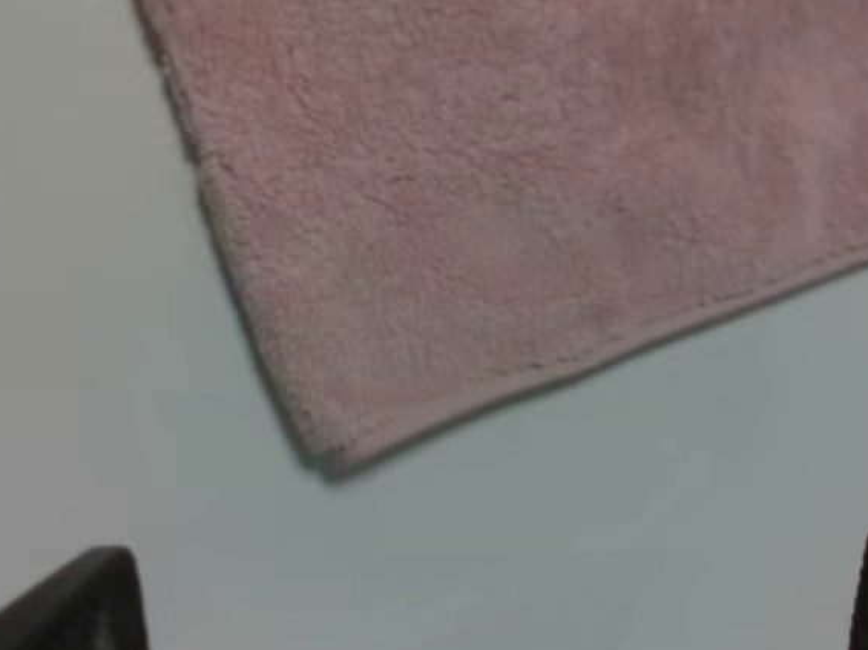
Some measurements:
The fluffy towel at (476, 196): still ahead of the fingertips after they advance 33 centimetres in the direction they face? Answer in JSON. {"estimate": false}
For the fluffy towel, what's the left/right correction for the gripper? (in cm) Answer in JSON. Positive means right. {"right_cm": -0.2}
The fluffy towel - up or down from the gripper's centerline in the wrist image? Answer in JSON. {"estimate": "up"}
